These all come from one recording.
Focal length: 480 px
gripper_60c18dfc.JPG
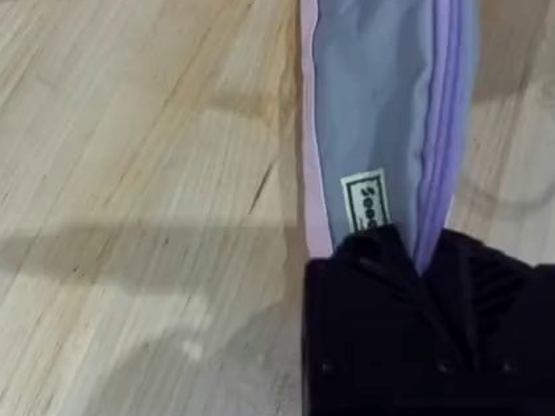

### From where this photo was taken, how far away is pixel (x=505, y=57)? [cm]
31.2 cm.

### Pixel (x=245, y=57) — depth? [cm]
27.9 cm.

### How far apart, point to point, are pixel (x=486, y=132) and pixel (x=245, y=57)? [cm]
15.6 cm.

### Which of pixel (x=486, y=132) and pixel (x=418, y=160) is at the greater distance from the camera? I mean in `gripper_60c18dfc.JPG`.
Pixel (x=486, y=132).

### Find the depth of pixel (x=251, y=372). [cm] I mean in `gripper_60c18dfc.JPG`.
24.4 cm.

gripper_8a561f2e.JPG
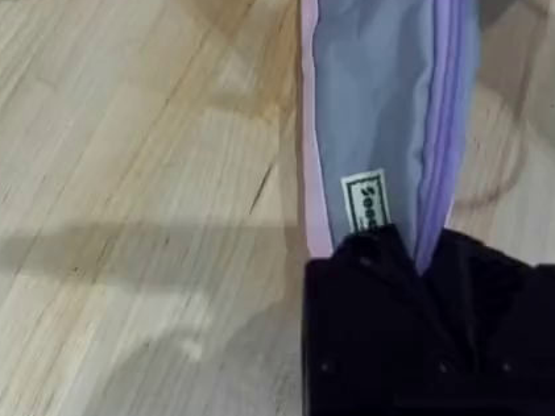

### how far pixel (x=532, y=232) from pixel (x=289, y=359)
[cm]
16.7 cm.

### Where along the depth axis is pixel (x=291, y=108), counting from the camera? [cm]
27.7 cm.

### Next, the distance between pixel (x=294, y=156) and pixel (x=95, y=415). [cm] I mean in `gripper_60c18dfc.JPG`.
16.4 cm.

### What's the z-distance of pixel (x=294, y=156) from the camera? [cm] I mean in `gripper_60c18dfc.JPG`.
27.2 cm.

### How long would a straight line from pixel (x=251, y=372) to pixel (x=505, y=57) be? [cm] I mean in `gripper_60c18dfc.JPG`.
25.6 cm.

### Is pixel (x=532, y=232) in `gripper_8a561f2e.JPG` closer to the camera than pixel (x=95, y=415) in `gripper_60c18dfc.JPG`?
No.

